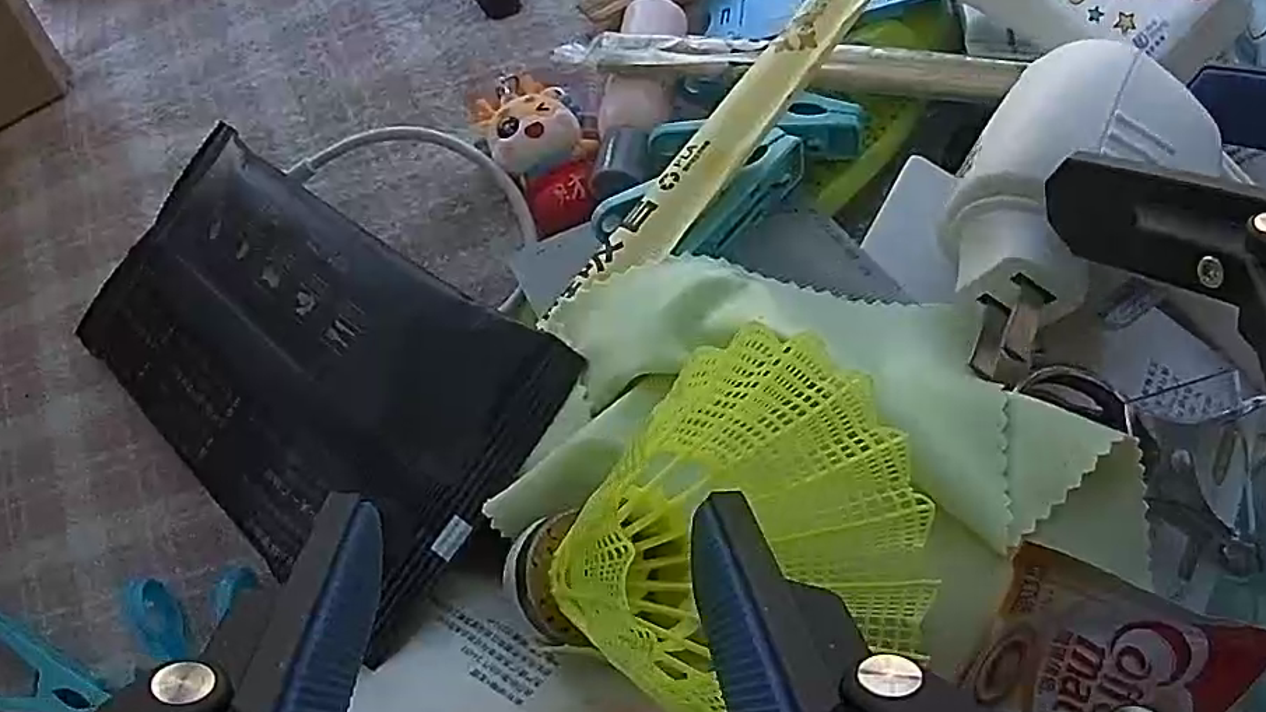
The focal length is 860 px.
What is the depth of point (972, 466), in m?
0.138
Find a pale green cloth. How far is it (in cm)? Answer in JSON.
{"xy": [1013, 466], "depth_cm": 13.8}
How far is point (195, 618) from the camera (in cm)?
20.2
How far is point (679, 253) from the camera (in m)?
0.181
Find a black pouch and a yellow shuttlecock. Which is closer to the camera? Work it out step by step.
Black pouch: pixel (307, 365), depth ~ 18.9 cm
Yellow shuttlecock: pixel (764, 416), depth ~ 13.1 cm
Compare the depths: 13.1 < 18.9
Closer: yellow shuttlecock
